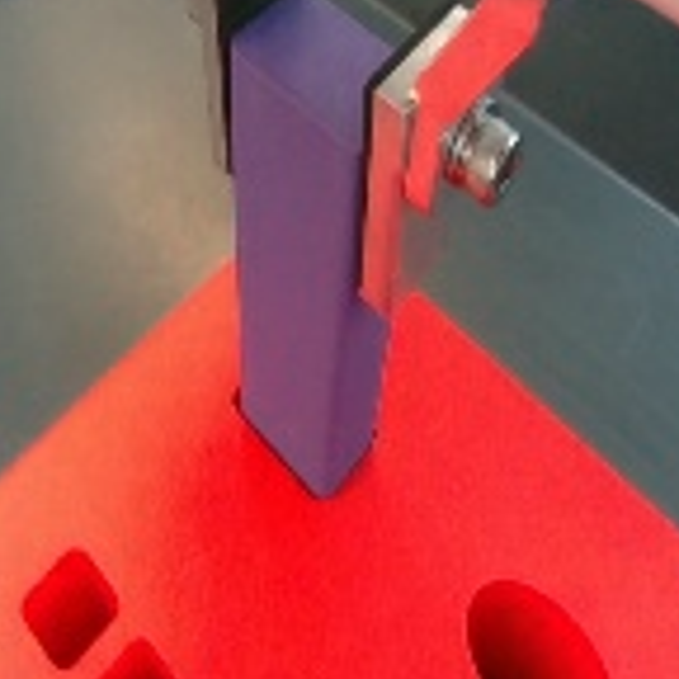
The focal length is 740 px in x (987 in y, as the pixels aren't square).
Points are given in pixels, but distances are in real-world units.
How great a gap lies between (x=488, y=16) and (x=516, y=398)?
121 millimetres

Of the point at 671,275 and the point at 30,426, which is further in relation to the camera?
the point at 671,275

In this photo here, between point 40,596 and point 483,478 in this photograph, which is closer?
point 40,596

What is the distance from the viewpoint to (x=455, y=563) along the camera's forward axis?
18.6 cm

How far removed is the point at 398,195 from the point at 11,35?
0.952 feet

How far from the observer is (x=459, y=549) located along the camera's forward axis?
187mm

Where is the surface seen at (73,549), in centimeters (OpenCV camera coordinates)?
(-6.6, 3.9, 17.7)

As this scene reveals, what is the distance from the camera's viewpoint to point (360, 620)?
0.578 feet

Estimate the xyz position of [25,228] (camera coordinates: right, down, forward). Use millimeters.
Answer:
(-127, -34, 288)

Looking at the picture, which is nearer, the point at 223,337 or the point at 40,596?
the point at 40,596

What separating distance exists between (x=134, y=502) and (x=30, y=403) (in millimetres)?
89

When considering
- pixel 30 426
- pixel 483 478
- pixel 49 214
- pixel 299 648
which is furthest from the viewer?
pixel 49 214

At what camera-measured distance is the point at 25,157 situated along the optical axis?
1.005 ft

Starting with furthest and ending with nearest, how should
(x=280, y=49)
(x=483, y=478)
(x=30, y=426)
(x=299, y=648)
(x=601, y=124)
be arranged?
(x=601, y=124), (x=30, y=426), (x=483, y=478), (x=299, y=648), (x=280, y=49)

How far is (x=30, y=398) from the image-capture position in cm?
25.3

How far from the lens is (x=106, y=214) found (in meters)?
0.296

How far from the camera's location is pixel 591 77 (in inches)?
12.76

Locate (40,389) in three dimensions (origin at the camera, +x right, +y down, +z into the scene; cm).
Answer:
(-10.7, 1.3, 25.5)

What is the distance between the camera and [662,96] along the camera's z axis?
0.309m

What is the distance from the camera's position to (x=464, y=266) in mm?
299

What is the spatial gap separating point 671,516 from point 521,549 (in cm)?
9.4

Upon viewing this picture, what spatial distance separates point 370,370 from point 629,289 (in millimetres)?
168

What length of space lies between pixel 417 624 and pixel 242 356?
65 millimetres
